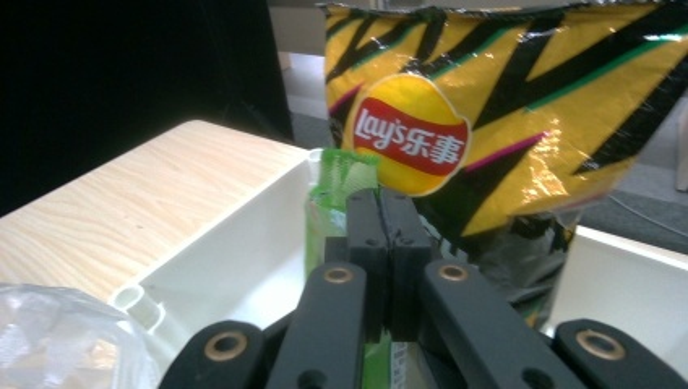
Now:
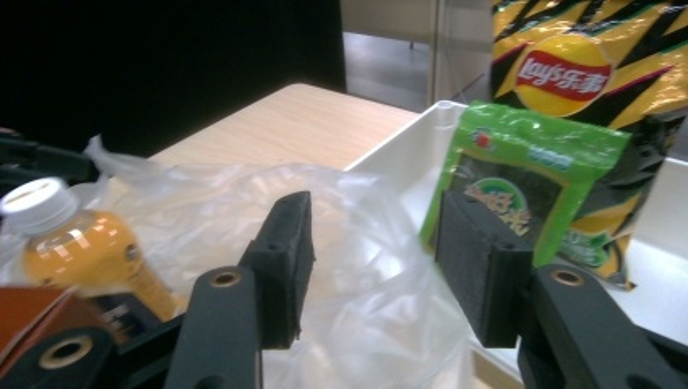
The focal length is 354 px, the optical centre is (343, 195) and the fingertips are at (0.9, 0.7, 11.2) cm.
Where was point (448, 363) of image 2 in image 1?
out of view
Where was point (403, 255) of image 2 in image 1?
out of view
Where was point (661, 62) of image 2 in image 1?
[529, 124]
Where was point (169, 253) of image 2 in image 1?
out of view
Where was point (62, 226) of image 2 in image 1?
out of view
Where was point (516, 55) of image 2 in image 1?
[350, 104]
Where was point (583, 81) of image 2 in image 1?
[434, 146]
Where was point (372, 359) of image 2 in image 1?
out of view
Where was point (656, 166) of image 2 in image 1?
[553, 273]
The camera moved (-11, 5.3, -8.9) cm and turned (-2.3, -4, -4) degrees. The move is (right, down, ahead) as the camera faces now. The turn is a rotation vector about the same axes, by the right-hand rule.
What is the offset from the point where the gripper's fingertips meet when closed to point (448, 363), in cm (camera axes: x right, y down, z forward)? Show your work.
Match in image 1: out of view, so can't triangulate
Estimated depth ≈ 14.7 cm
Right of the camera = (x - centre x) · depth / focal length = (448 - 343) · 14.7 / 354 = 4.4 cm
Down from the camera = (y - centre y) · depth / focal length = (363 - 195) · 14.7 / 354 = 7.0 cm
From the fingertips = (right, down, depth) - fingertips = (4.4, 7.0, 14.7) - (0.9, 0.7, 11.2) = (3.5, 6.3, 3.5) cm
Is that point where the fingertips would close? no
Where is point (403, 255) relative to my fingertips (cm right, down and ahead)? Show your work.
Match in image 1: out of view, so can't triangulate
Estimated depth ≈ 20.3 cm
Right of the camera = (x - centre x) · depth / focal length = (403 - 343) · 20.3 / 354 = 3.4 cm
Down from the camera = (y - centre y) · depth / focal length = (255 - 195) · 20.3 / 354 = 3.4 cm
From the fingertips = (right, down, depth) - fingertips = (3.4, 3.4, 20.3) - (0.9, 0.7, 11.2) = (2.5, 2.7, 9.1) cm
Is that point where the fingertips would close? no
